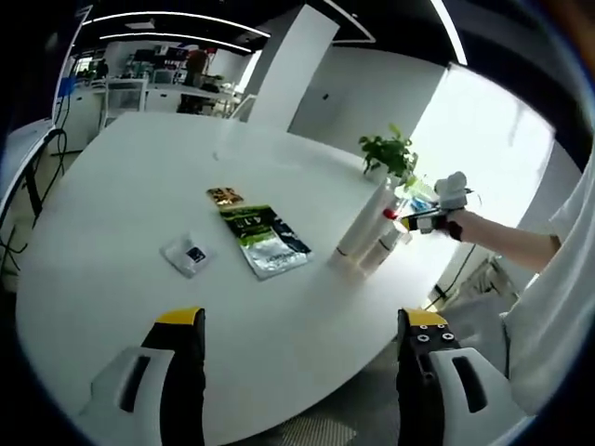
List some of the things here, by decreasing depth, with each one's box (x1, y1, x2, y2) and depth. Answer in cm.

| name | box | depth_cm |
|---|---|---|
| white chair | [229, 95, 258, 122] | 247.5 |
| green potted plant | [359, 124, 418, 185] | 93.9 |
| small brown packet | [207, 188, 244, 207] | 37.4 |
| white bottle | [359, 226, 403, 275] | 31.6 |
| white bottle | [336, 178, 396, 256] | 27.4 |
| small white packet | [160, 231, 212, 279] | 23.7 |

